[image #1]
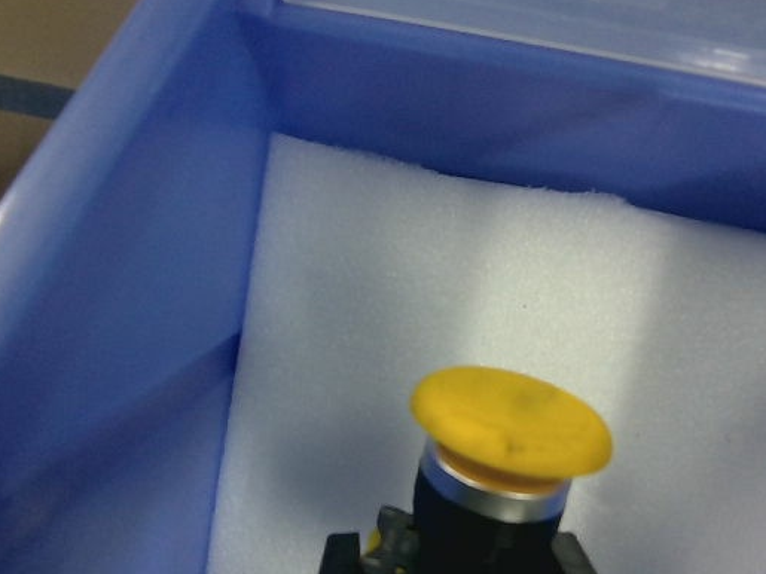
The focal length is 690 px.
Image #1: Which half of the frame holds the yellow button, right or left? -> Right
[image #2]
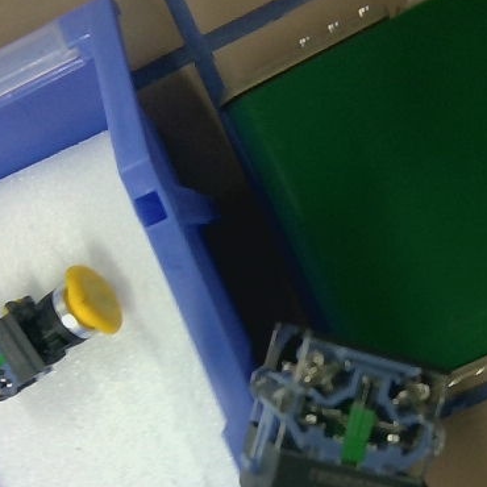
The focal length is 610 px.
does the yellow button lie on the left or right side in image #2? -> Left
